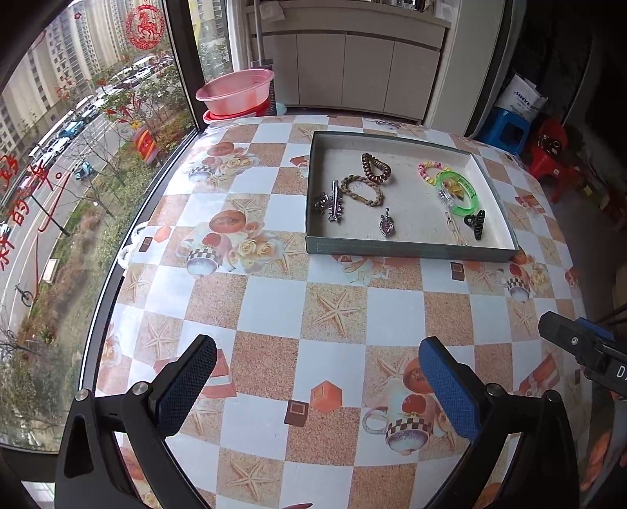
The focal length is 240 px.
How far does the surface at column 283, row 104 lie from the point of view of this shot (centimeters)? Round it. The camera is 141 centimeters from the surface at column 283, row 104.
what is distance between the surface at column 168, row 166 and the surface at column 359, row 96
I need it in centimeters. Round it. 125 centimeters or so.
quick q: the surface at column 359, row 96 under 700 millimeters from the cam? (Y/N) N
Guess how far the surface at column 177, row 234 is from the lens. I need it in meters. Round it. Estimated at 0.30 meters.
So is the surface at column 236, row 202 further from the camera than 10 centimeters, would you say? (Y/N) Y
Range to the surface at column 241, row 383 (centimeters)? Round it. It's roughly 21 centimeters from the lens.
